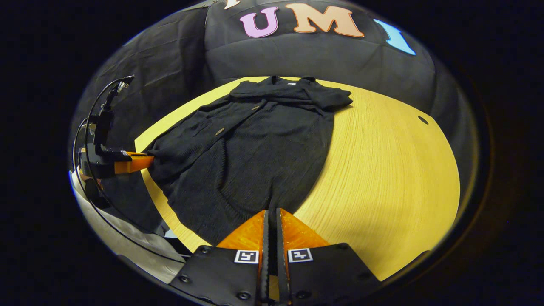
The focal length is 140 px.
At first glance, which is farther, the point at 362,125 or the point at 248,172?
the point at 362,125

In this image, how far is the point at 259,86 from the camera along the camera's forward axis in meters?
0.38

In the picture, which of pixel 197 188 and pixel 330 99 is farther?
pixel 330 99

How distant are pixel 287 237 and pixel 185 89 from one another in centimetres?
125.1

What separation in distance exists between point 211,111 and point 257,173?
0.27m

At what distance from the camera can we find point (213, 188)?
166mm

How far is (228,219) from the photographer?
5.44 inches

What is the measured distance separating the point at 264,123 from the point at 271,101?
100 mm

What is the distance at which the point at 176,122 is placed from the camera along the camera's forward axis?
355 mm

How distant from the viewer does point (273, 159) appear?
19.1 cm

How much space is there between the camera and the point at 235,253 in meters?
0.06

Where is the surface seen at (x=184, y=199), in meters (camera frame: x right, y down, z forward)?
(-0.113, 0.050, 0.158)

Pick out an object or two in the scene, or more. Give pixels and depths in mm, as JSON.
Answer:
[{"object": "table", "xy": [382, 170], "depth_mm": 161}]

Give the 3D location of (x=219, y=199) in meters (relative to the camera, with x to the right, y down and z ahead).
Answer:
(-0.059, 0.044, 0.156)

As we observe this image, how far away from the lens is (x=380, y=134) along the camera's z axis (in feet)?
0.71

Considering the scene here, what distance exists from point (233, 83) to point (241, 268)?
805 mm

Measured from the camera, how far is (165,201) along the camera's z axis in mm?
165

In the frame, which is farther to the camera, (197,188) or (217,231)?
(197,188)
